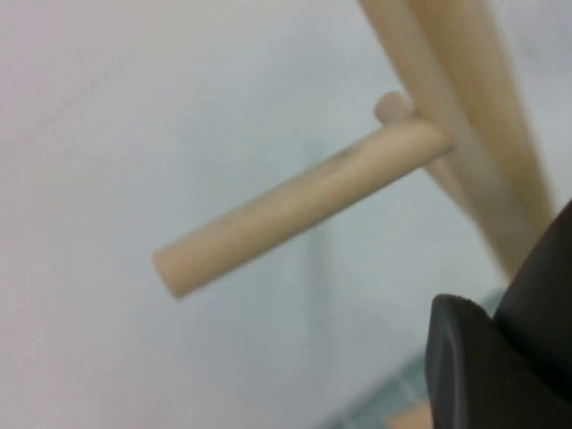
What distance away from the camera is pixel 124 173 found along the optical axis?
0.765ft

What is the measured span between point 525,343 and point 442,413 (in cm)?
2.0

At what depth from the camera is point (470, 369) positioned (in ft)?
0.272

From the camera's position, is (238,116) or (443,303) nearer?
(443,303)

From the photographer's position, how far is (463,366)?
0.084 m

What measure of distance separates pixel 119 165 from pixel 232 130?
5.1cm

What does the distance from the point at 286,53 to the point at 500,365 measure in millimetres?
180

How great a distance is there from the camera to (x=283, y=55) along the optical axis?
9.23 inches

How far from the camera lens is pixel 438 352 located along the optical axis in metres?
0.109

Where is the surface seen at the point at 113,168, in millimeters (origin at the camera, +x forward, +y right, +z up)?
(231, -71, 23)

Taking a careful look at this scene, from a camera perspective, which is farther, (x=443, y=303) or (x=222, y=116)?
(x=222, y=116)

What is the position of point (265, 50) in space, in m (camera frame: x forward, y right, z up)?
(0.232, -0.006, 0.073)

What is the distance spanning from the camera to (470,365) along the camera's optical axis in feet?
0.276

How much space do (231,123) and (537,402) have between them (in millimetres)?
188

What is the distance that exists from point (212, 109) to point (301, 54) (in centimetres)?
4.6

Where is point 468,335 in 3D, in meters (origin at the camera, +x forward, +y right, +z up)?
(0.095, 0.033, -0.020)

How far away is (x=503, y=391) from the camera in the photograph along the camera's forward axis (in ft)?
0.250

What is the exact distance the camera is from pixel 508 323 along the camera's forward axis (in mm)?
105

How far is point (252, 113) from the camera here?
0.788 ft
